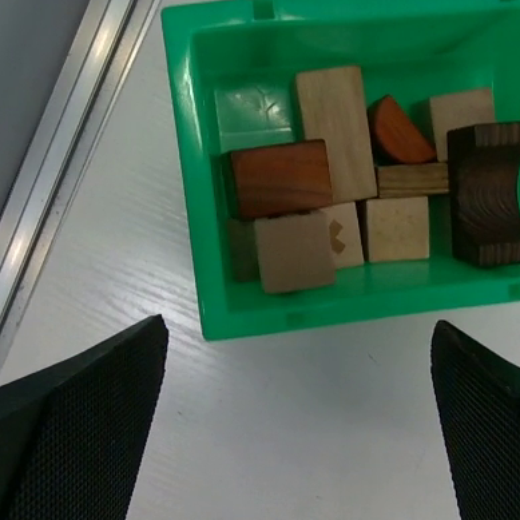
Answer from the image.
If you're looking at the dark brown block at 281,179 in the image and want to look at the dark brown cuboid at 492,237 next, which way do you shift your gaze, left or right?
Answer: right
Suppose someone at the camera is told the dark brown cuboid is leftward of the dark brown block at 281,179. Were they told the truth?
Answer: no
